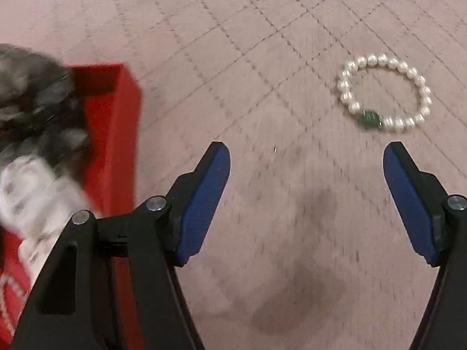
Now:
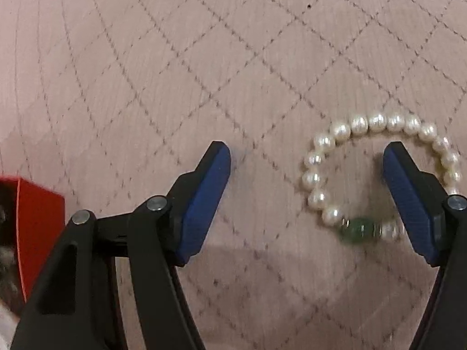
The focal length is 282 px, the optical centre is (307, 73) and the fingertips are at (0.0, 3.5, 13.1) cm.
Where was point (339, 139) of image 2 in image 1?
[360, 66]
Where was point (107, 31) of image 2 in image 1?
out of view
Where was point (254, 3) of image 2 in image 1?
out of view
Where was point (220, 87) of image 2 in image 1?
[284, 26]
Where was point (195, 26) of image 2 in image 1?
out of view
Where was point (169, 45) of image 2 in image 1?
out of view
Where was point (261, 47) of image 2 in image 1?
[310, 7]
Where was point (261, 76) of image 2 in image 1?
[311, 25]
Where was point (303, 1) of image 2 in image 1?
out of view
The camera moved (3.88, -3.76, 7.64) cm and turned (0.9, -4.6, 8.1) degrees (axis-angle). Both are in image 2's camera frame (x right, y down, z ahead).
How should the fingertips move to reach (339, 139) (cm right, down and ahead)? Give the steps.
In image 1: (360, 66)
Lens distortion: small
Corrected for the turn = (360, 66) rotated by (-0.9, 4.6, -8.1) degrees = (383, 61)
Parallax in y = 61 - 139 = -78 px
Pixels from centre = 61 - 73 = -12 px
Depth = (focal length * move down - pixels from centre * move ahead) / parallax = (282 * (-3.76) - (-12) * 7.64) / (-78) = (-1060.32 - (-91.68)) / (-78) = -968.64 / (-78) = 12.4 cm
Right of the camera = (x - centre x) * depth / focal length = (339 - 307) * 12.4 / 282 = 1.4 cm
Down from the camera = (y - centre y) * depth / focal length = (139 - 73) * 12.4 / 282 = 2.9 cm
From the fingertips = (right, down, depth) - fingertips = (1.4, 2.9, 12.4) - (0.0, 3.5, 13.1) = (1.4, -0.6, -0.7) cm
Between the fingers? yes
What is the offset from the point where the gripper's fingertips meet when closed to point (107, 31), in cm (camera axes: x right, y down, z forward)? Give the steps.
In image 1: out of view, so can't triangulate
Estimated depth: about 15.9 cm
Right of the camera: about -14.0 cm
Down from the camera: about -2.9 cm
From the fingertips = (right, down, depth) - fingertips = (-14.0, -2.9, 15.9) - (0.0, 3.5, 13.1) = (-14.0, -6.4, 2.8) cm
Between the fingers? no
